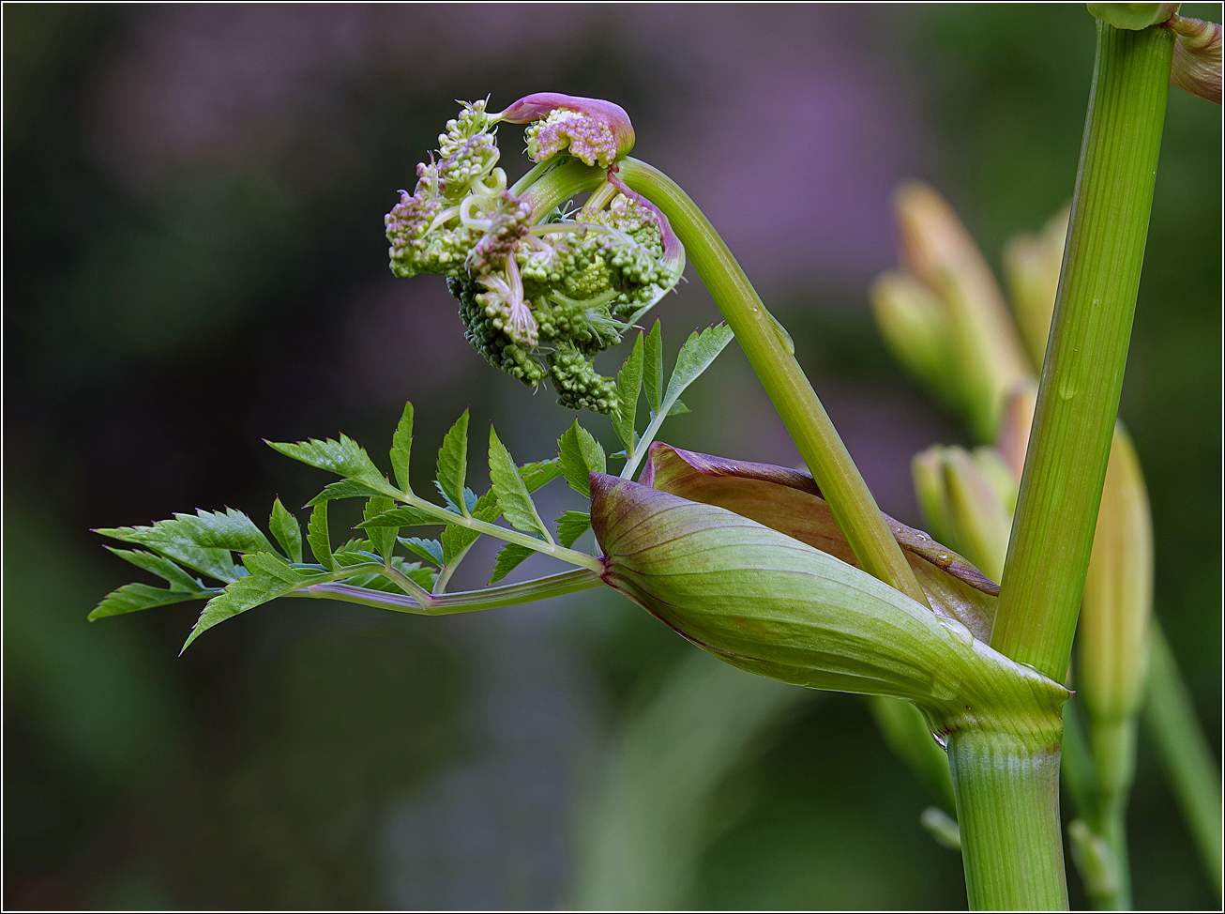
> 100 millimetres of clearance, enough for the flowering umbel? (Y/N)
Y
